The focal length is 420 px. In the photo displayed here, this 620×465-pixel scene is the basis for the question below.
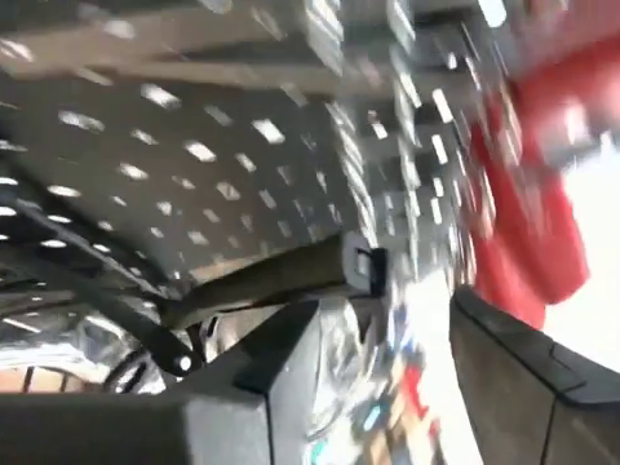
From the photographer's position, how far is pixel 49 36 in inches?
4.01

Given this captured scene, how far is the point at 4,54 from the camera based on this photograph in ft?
0.346

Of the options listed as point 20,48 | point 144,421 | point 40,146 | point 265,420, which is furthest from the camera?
point 40,146

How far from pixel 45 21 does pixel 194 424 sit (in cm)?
10.1

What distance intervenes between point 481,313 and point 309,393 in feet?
0.129

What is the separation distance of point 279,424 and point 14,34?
0.339ft

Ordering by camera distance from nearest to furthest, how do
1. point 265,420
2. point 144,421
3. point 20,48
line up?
point 144,421 < point 265,420 < point 20,48

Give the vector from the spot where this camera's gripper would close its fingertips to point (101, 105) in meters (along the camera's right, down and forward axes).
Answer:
(-0.079, -0.056, 0.015)

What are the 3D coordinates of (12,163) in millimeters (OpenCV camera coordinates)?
(-92, -21, 138)

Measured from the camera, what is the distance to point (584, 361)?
0.063 m

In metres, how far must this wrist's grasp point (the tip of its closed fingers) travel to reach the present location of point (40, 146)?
0.114

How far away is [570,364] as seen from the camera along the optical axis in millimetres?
62

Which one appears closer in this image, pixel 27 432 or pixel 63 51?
pixel 27 432

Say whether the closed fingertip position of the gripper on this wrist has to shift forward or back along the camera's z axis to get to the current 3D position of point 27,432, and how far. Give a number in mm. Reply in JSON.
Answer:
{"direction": "back", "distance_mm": 70}

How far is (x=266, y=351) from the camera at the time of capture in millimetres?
70

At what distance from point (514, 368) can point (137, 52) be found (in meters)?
0.110

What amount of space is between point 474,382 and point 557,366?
0.024 metres

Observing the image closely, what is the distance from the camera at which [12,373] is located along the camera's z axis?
23.7 cm

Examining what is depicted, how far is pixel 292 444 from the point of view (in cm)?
7.3

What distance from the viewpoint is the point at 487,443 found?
78 millimetres

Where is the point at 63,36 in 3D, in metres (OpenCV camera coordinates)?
(-0.056, -0.045, 0.102)

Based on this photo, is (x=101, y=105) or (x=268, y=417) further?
(x=101, y=105)

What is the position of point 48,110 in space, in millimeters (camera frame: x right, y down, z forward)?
(-72, -34, 122)

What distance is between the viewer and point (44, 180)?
14.7 centimetres
